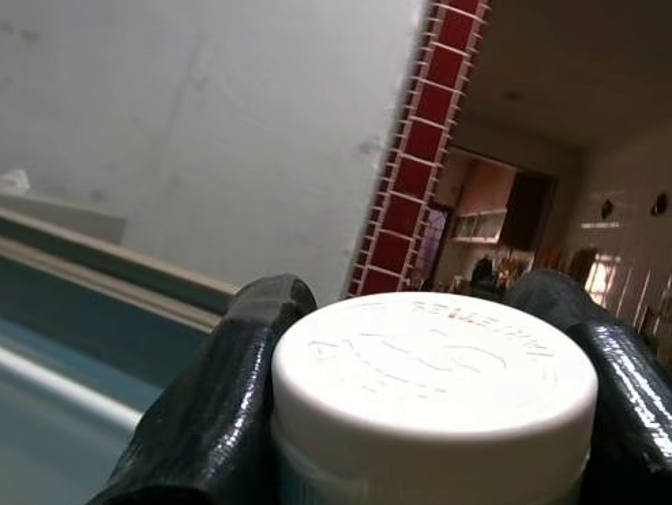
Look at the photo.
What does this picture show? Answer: Two shiny black gripper fingers hold a white-lidded container indoors, with a grey wall, a strip of red tiles and a room with cabinets behind.
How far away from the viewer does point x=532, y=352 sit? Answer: 6 cm
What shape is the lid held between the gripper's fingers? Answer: The lid is round, like a short cylinder.
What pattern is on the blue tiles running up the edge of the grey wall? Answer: The tiles are red, not blue, and look plain.
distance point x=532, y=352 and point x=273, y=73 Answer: 89 cm
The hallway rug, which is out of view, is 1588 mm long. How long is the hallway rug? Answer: 1588 mm
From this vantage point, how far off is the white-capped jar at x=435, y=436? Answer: 5 cm
